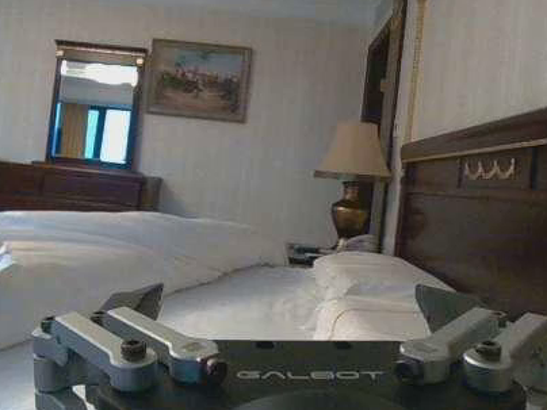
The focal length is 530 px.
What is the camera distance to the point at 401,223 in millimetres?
2438

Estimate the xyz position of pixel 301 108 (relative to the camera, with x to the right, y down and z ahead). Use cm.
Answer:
(22.1, -76.6, 418.6)

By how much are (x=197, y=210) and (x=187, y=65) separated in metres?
1.152

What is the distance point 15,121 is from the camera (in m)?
4.159

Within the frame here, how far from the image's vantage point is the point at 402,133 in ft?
9.099

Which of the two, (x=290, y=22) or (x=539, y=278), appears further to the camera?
(x=290, y=22)

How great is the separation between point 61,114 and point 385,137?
2.563 metres

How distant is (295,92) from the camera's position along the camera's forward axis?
4.180 m

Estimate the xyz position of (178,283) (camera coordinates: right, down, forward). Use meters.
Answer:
(-0.289, 0.236, 1.627)

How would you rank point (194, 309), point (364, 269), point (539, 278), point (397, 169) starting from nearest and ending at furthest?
point (539, 278) → point (194, 309) → point (364, 269) → point (397, 169)

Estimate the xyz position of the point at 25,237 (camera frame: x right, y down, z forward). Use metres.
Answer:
(-0.594, 0.077, 1.268)

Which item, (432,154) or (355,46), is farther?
(355,46)

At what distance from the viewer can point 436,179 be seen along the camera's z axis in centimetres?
202.0

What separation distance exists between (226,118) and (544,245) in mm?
3239

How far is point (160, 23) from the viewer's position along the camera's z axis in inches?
163.09

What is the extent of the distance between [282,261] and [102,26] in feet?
9.258

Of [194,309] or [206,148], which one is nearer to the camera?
[194,309]

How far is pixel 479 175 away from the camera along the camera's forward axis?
1.583 m

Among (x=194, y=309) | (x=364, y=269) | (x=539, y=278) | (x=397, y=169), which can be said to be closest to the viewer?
(x=539, y=278)

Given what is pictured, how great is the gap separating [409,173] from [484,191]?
86.8cm

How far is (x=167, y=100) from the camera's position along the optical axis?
13.670ft

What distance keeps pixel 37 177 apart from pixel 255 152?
1.613m

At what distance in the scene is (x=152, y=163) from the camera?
13.740 feet
